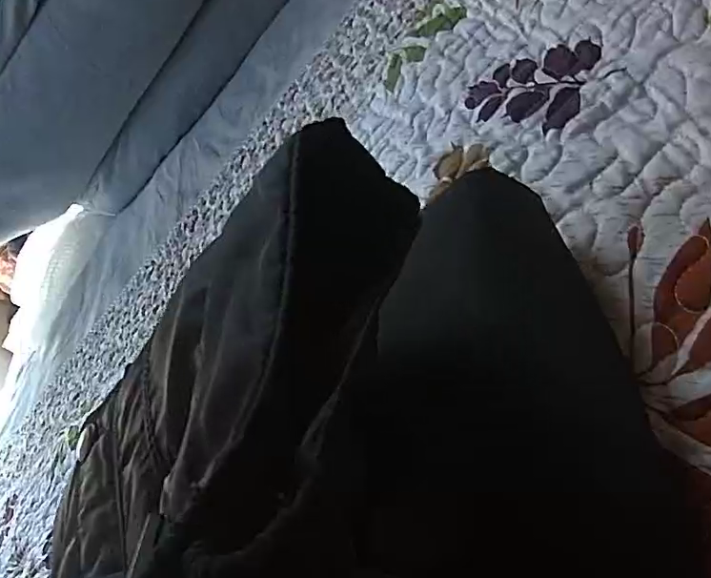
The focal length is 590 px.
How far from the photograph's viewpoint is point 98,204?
101.1cm

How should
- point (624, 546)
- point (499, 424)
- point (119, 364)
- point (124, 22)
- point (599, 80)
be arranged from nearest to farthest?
1. point (624, 546)
2. point (499, 424)
3. point (599, 80)
4. point (119, 364)
5. point (124, 22)

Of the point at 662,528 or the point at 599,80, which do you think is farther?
the point at 599,80

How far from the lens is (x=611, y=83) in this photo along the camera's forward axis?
0.783 feet

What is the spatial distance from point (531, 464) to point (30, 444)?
869 mm

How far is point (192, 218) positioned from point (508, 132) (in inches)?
19.57

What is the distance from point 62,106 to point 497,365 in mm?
886

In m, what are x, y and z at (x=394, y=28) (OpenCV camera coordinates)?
(0.041, -0.225, 0.472)

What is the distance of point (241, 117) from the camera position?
747 mm

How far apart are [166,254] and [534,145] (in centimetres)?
56.0

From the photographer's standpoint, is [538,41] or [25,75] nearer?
[538,41]

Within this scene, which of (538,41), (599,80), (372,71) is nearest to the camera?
(599,80)

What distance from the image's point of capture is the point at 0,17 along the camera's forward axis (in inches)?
31.75

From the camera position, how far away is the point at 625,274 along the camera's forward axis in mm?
196

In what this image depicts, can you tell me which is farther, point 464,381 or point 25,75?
point 25,75

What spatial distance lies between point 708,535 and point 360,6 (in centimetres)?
55.9

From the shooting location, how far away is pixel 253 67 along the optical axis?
811mm

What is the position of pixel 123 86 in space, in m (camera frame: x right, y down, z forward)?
(-0.347, -0.331, 0.835)

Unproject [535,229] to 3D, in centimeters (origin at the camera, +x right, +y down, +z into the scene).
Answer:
(6.1, -2.1, 19.3)

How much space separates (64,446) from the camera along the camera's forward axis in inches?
25.71

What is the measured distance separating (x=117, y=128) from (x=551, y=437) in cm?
91.8

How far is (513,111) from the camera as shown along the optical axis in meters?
0.284

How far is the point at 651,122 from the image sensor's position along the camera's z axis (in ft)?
0.698
